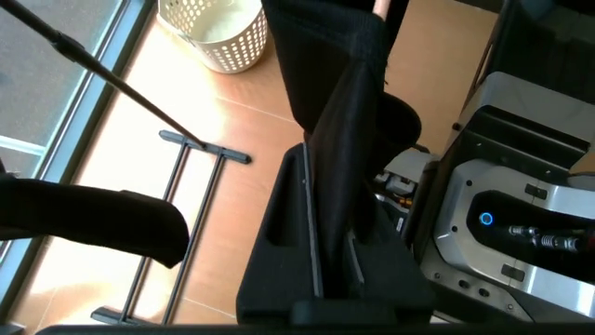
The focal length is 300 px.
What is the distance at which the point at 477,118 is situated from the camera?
1.325 ft

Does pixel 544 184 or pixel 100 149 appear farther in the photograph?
pixel 100 149

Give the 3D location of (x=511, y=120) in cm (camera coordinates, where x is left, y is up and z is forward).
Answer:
(-28.8, 6.3, 39.4)

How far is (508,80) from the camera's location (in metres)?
0.391

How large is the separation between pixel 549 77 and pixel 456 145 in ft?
0.478

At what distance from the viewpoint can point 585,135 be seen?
1.226ft

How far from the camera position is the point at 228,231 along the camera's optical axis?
124.7cm

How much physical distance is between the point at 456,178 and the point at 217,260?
3.452 feet

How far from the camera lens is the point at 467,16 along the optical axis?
4.585ft

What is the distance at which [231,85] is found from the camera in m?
1.349

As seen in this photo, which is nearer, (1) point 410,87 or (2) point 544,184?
(2) point 544,184

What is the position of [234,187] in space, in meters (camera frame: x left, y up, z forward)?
(0.253, -0.083, 1.276)

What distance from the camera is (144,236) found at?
18.22 inches

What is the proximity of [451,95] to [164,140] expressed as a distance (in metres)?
1.287

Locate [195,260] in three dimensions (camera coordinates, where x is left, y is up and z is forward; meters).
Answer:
(0.405, -0.378, 1.230)

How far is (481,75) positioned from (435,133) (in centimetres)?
96.7

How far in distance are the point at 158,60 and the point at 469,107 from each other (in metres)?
1.354

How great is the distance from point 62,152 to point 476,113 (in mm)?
1467

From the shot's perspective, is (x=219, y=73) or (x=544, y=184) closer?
(x=544, y=184)

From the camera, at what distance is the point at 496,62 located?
0.396m

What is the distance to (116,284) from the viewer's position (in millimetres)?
1211
